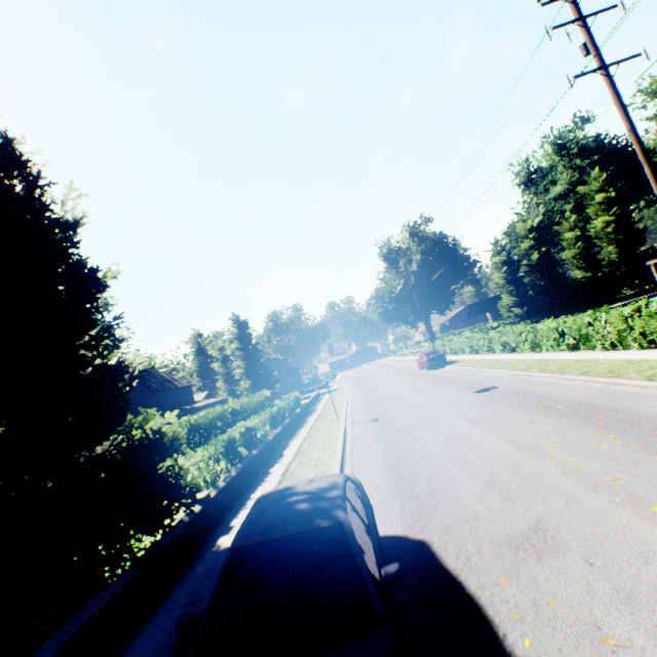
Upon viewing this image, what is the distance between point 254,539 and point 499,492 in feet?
15.5

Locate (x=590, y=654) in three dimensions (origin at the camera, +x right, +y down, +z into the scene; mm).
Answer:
(2356, 2928, 2951)

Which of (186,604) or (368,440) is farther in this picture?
(368,440)

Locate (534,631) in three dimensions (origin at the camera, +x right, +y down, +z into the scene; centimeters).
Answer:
(208, 306, 332)

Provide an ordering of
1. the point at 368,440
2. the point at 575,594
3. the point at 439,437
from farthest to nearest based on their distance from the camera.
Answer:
the point at 368,440, the point at 439,437, the point at 575,594

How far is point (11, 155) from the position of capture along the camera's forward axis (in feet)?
24.9

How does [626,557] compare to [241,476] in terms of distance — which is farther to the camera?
[241,476]

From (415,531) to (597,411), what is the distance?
20.0ft

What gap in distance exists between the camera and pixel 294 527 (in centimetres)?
366

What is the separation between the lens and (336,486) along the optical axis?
4.48 metres

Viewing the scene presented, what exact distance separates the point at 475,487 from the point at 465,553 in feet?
6.60

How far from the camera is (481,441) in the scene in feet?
28.8

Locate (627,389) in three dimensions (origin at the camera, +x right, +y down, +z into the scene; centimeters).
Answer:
(837, 171, 919)

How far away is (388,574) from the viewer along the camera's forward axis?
3074mm

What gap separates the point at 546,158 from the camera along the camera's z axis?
163ft

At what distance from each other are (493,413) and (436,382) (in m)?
10.7

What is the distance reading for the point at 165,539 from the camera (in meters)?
6.88

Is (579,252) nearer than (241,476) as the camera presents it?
No

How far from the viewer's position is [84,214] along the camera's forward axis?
8.20m

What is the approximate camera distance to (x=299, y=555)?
3.32 meters

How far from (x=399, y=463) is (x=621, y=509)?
5.18m

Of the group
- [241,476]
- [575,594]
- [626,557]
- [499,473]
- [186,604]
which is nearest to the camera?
[575,594]

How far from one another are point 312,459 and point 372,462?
296cm
